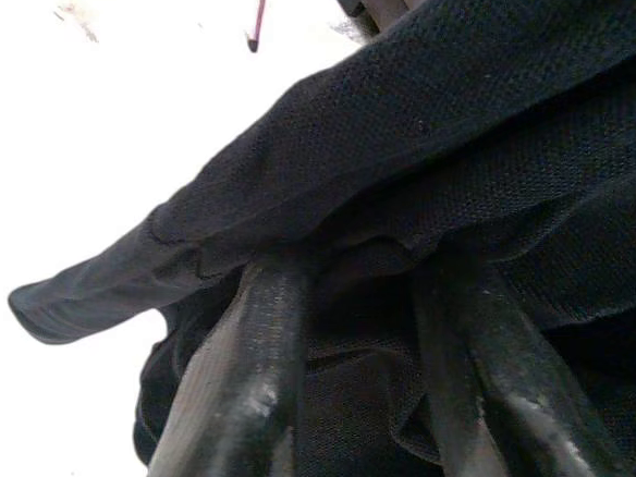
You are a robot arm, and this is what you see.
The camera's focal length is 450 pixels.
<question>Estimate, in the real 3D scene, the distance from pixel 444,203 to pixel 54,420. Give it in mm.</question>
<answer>716 mm.</answer>
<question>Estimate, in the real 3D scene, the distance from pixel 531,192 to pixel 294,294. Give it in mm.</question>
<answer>40 mm.</answer>
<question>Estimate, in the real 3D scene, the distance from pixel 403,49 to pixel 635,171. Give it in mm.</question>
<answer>37 mm.</answer>
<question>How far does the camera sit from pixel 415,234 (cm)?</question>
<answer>8 cm.</answer>
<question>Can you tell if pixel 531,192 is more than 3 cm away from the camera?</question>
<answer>Yep.</answer>
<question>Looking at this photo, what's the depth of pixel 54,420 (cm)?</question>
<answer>62 cm.</answer>
